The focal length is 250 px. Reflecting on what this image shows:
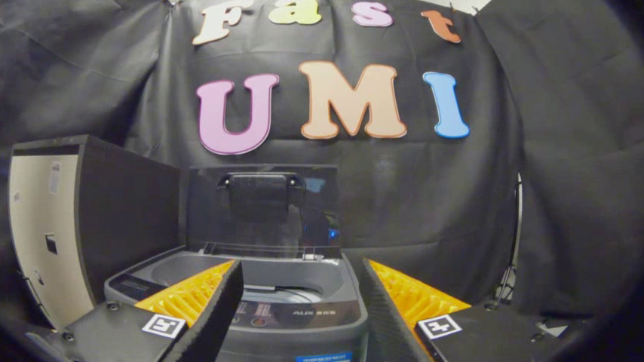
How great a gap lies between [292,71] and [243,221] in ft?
1.837

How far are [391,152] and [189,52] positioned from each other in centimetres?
88.4

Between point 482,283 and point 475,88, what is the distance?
2.765ft

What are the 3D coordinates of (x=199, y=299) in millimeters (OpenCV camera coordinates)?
(-56, 65, 93)

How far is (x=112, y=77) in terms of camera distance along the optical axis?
538mm

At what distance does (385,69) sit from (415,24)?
374 mm

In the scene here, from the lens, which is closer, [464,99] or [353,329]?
[353,329]

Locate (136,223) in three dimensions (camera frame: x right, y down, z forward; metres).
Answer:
(-0.337, 0.096, 0.353)

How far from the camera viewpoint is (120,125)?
648 millimetres

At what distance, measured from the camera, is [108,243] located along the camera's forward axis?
0.883 feet

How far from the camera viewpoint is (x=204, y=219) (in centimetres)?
52.0

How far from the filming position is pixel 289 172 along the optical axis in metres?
0.521

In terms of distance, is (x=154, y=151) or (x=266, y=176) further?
(x=154, y=151)

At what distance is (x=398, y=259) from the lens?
0.682 meters

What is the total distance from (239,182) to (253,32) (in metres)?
0.714

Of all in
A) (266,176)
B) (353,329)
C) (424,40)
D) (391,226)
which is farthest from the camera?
(424,40)

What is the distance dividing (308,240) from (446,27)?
1140mm

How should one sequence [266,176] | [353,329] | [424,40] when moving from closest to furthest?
[353,329]
[266,176]
[424,40]

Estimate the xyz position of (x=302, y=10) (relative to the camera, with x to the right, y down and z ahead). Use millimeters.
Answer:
(-72, -799, 784)

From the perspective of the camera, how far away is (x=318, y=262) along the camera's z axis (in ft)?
1.561

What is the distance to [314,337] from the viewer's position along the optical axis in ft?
0.673

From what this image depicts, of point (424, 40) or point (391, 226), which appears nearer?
point (391, 226)

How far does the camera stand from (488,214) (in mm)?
710
